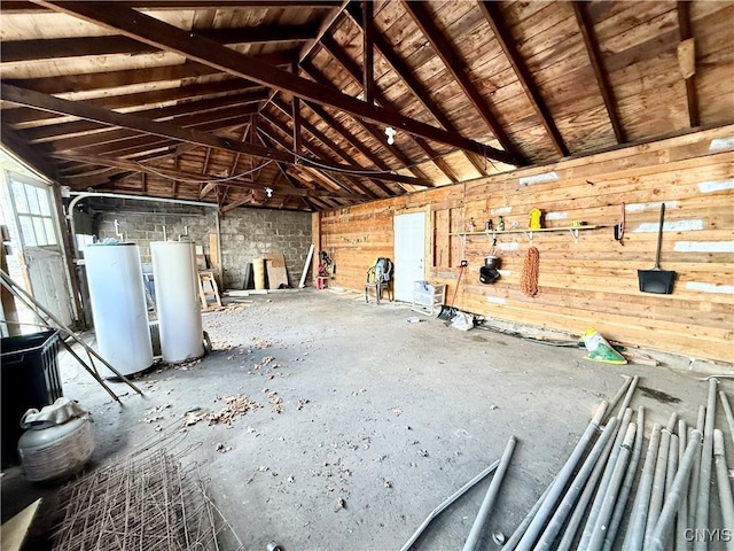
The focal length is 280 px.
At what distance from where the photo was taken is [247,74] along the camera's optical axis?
7.72 ft

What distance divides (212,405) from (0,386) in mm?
1311

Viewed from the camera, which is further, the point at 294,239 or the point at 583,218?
the point at 294,239

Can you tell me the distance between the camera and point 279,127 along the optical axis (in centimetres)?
577

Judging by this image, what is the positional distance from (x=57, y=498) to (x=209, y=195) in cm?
853

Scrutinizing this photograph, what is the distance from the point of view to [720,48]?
2.51m

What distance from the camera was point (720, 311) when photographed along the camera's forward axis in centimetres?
312

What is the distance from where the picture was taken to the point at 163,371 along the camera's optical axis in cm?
328

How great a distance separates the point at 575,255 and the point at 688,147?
1.62 m

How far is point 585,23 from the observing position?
258 cm

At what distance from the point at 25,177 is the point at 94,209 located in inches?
149

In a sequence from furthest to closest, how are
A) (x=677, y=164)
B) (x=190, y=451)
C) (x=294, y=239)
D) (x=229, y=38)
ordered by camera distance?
(x=294, y=239), (x=677, y=164), (x=229, y=38), (x=190, y=451)

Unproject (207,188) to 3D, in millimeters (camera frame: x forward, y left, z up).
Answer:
(7727, 4404, 2383)

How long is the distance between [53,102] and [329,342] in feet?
12.9

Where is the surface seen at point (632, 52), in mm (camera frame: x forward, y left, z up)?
(2695, -2549, 2142)

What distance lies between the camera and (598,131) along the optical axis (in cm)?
368

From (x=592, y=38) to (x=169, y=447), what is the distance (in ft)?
16.5

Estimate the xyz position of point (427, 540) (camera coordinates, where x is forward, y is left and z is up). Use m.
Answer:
(1.38, -0.30, -1.30)

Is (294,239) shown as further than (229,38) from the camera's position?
Yes

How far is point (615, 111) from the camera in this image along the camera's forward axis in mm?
3314

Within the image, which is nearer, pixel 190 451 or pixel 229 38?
pixel 190 451

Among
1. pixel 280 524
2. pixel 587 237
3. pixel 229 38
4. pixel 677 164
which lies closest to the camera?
pixel 280 524

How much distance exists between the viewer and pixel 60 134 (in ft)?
12.0
